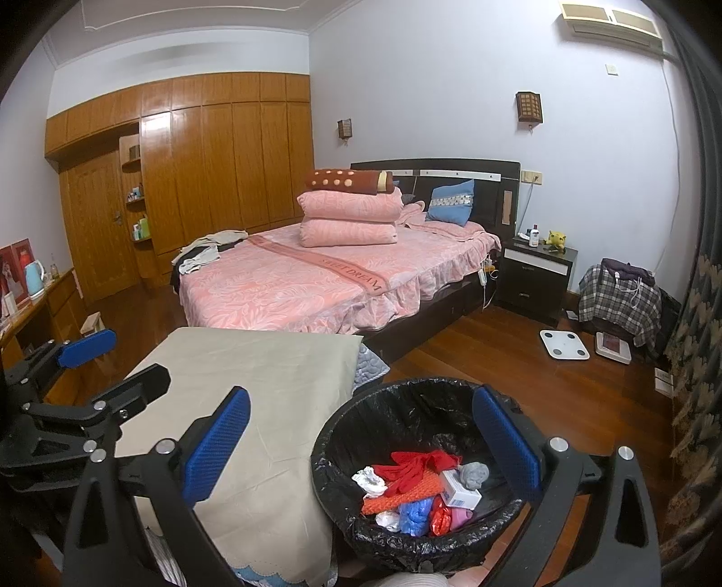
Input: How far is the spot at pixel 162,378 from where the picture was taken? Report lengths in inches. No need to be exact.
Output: Approximately 5 inches.
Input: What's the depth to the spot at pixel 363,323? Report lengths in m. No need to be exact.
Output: Looks like 1.13 metres.
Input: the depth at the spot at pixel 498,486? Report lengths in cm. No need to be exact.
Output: Close to 33 centimetres.
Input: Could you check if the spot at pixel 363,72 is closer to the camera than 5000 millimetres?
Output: Yes.
